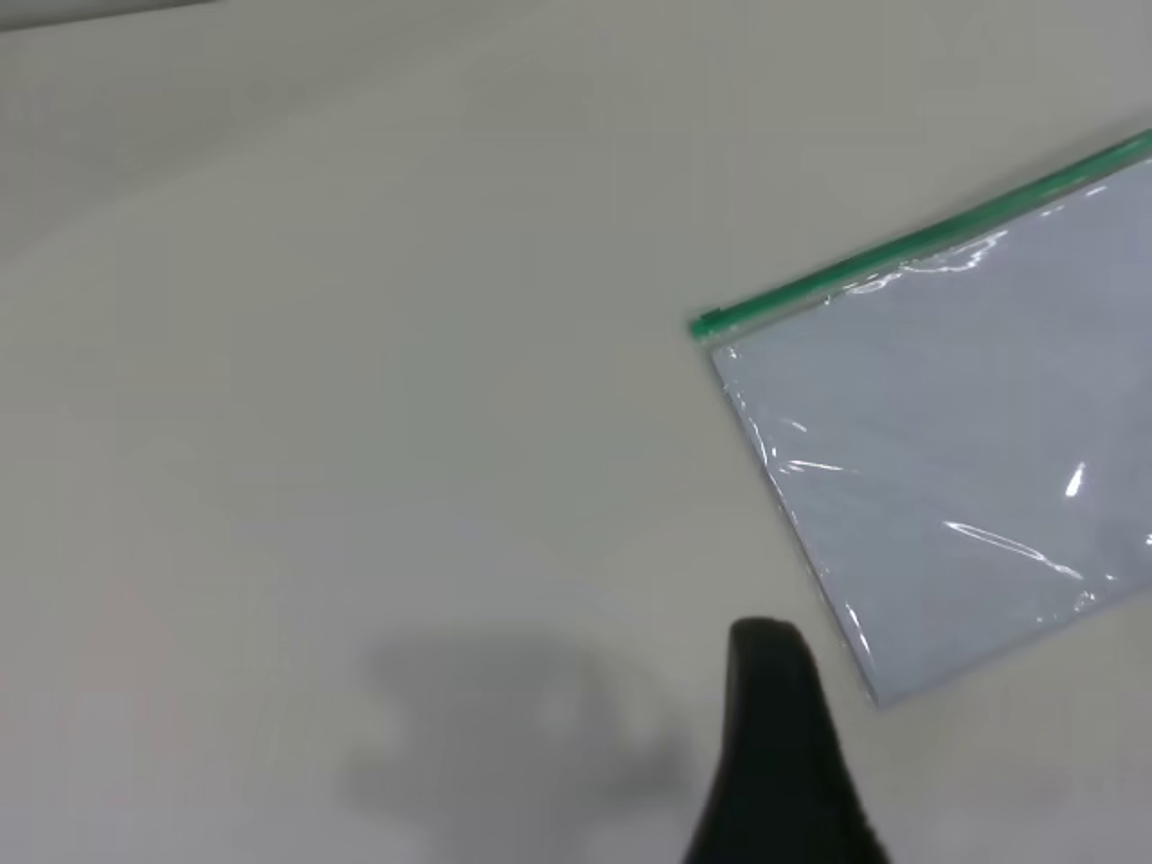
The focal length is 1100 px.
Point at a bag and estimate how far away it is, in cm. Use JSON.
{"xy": [953, 468], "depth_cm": 61.9}
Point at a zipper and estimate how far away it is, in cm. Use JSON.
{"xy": [897, 251], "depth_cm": 64.1}
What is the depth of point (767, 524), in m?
0.614
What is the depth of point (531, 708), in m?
0.594
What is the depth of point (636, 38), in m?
0.665
